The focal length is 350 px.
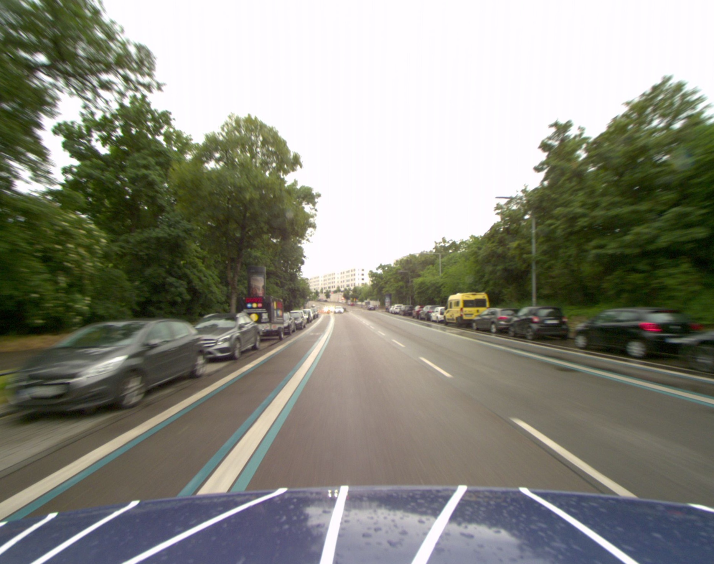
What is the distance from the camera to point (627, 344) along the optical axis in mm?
10378

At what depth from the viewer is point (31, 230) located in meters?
13.1

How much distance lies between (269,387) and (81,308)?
1151 cm

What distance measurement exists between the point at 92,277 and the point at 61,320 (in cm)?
251

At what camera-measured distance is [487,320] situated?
20691mm

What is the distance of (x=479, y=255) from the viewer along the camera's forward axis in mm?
32910

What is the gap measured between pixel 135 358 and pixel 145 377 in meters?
0.37

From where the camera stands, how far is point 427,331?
68.2ft

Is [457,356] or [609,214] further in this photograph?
[609,214]

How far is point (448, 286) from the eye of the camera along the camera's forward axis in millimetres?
38598

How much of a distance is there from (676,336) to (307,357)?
415 inches

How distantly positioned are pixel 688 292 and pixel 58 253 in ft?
85.1

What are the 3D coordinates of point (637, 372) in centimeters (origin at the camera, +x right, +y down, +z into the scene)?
(655, 213, 823)

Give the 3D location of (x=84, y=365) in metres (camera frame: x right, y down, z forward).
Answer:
(-4.23, 1.30, 5.18)

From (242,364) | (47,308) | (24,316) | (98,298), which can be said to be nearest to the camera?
(242,364)

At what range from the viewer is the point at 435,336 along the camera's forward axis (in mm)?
17999

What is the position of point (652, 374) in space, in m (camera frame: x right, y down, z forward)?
(6.64, 2.11, 7.93)

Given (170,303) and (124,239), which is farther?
(170,303)

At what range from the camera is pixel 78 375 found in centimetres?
492

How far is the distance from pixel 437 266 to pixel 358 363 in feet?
154

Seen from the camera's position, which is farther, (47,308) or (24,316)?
(24,316)

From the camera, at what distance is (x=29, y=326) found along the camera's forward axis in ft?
46.2

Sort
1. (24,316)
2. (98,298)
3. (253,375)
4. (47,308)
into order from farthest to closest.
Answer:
(98,298) → (24,316) → (47,308) → (253,375)
